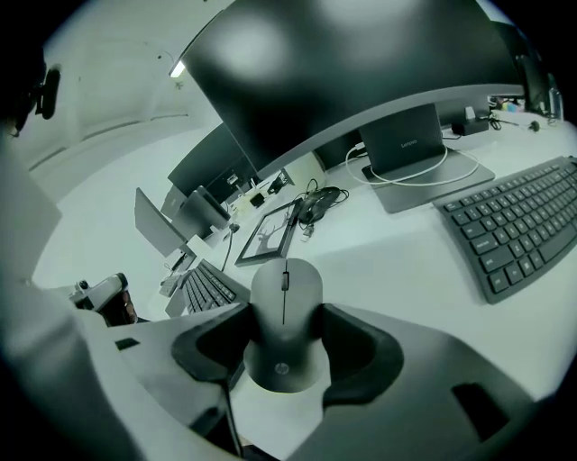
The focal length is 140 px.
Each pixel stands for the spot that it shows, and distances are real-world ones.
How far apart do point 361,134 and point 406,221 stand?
0.18m

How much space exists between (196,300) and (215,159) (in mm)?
742

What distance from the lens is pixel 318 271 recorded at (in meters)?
0.18

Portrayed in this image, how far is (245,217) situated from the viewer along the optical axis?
1.554 feet

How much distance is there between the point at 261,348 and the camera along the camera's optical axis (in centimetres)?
8.8

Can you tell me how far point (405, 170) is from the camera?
197 mm

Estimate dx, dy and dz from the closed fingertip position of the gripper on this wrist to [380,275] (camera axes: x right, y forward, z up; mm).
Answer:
(109, 23, 7)

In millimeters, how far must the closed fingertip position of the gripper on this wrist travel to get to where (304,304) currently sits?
21

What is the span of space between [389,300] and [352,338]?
7.5cm

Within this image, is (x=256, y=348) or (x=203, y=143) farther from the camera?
(x=203, y=143)

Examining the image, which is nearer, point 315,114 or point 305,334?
point 305,334

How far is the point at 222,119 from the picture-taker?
0.17 m

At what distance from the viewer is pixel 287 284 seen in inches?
4.06

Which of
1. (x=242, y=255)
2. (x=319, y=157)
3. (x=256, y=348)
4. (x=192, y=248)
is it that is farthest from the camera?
(x=192, y=248)

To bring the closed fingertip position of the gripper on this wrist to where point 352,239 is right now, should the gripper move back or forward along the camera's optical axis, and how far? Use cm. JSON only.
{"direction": "forward", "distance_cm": 7.9}

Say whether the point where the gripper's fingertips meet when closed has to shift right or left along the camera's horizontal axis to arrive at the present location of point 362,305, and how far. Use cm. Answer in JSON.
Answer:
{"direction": "right", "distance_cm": 8.3}

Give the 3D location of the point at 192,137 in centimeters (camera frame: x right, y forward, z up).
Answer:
(-212.7, 225.7, 214.2)

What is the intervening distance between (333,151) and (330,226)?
27.8cm

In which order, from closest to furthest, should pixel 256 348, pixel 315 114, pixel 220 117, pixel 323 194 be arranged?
1. pixel 256 348
2. pixel 315 114
3. pixel 220 117
4. pixel 323 194

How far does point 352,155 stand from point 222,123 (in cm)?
70.4

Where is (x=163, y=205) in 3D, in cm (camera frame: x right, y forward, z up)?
(-109.0, 92.6, 24.5)

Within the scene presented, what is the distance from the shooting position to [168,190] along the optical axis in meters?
1.67

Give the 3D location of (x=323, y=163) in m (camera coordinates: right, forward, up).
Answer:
(0.102, 0.365, 0.206)

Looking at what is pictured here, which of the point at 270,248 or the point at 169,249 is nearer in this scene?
the point at 270,248

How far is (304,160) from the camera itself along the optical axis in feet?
1.00

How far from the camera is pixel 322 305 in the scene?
0.10 metres

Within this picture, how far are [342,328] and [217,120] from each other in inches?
157.32
